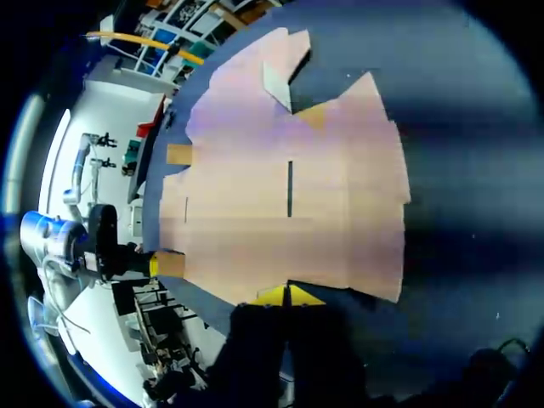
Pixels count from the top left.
Which is closer to where the photo was taken from, the point at (353, 138) or the point at (172, 267)?
[A] the point at (172, 267)
[B] the point at (353, 138)
[B]
Which is closer to where the photo was taken from, the point at (365, 260) or the point at (169, 181)?
[A] the point at (169, 181)
[B] the point at (365, 260)
[B]
Which is closer to where the photo was taken from, the point at (342, 93) or the point at (271, 151)?
[A] the point at (271, 151)
[B] the point at (342, 93)
[B]
Depth reading at the point at (290, 246)?
[A] 7.4 centimetres
[B] 12.8 centimetres
[C] 2.5 centimetres
[D] 4.3 centimetres
[B]
Can you measure the point at (342, 93) to the point at (271, 151)?
[A] 8.0 centimetres
[B] 13.7 centimetres
[C] 23.6 centimetres
[D] 40.7 centimetres
[A]
how far away is the point at (365, 260) from the point at (353, 138)
[A] 1.9 centimetres
[B] 7.8 centimetres
[C] 3.8 centimetres
[D] 0.9 centimetres
[B]
